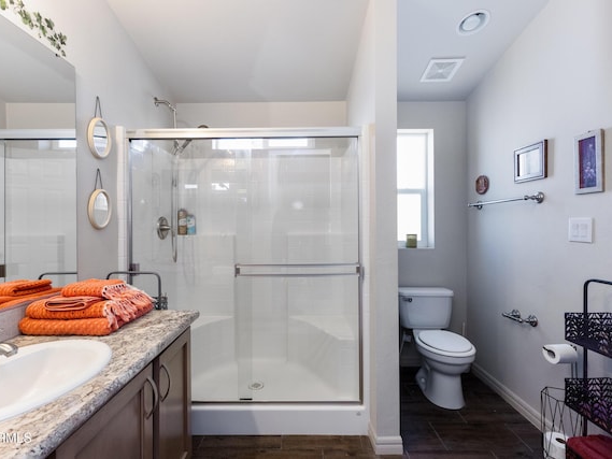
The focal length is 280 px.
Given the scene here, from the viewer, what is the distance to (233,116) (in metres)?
2.70

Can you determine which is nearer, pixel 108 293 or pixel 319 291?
pixel 108 293

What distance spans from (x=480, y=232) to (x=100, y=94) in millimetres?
2781

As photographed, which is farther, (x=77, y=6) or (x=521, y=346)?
(x=521, y=346)

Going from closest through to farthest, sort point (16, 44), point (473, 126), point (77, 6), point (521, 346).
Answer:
point (16, 44) < point (77, 6) < point (521, 346) < point (473, 126)

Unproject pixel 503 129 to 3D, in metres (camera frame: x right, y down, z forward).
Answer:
(1.42, -0.72, 2.09)

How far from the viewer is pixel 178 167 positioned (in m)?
2.02

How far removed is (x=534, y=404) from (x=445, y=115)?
2.22 meters

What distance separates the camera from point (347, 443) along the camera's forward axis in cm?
162

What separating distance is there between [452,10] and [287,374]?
246 cm

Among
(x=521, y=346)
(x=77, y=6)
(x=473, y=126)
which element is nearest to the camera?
(x=77, y=6)

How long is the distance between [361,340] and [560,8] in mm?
2147

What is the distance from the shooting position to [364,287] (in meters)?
1.75

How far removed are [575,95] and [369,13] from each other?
1.17 m

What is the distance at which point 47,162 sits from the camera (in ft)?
3.91

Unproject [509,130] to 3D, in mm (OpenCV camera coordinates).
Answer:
(1420, -693, 2035)

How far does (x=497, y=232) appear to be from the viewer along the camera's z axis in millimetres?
2162

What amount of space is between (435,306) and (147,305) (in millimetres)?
2050

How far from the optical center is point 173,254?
6.85ft

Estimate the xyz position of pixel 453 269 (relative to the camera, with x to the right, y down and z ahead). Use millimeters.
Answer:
(1292, 349, 2541)

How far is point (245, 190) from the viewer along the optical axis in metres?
2.00

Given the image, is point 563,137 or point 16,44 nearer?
point 16,44

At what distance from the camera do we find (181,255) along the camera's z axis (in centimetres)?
211
